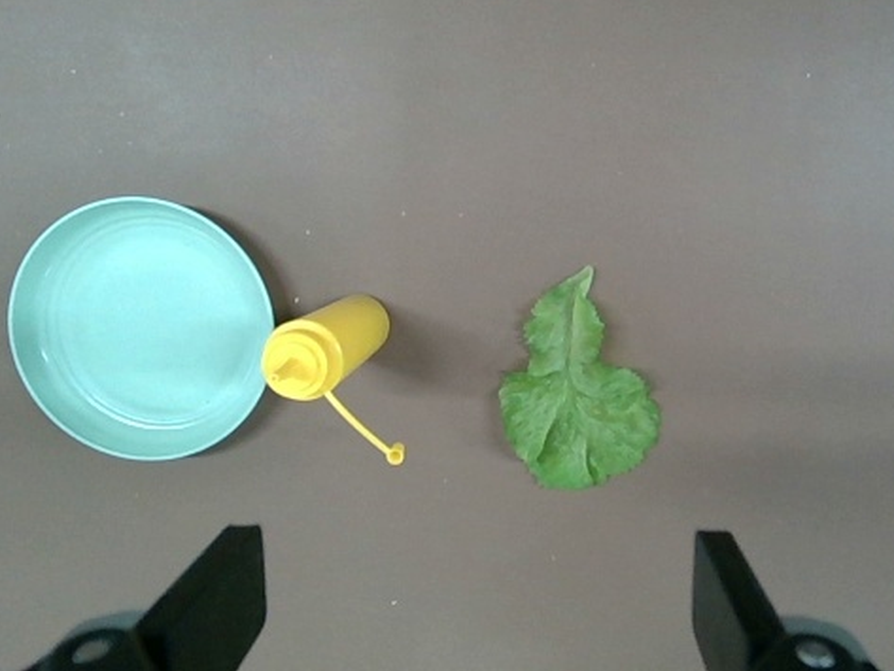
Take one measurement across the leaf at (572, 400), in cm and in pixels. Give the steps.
Real size ≈ 14.2 cm
Opposite edges: (531, 312), (608, 476)
Size in pixels = √((608 - 531)² + (476 - 312)²) = 181 px
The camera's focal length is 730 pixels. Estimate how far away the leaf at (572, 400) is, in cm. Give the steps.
Distance = focal length × real size / size in pixels = 730 × 14.2 / 181 = 57.3 cm
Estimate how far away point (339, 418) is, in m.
0.57
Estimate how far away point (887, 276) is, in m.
0.55
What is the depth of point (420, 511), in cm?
57.9
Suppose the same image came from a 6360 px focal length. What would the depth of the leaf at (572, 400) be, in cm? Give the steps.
Distance = focal length × real size / size in pixels = 6360 × 14.2 / 181 = 499.0 cm
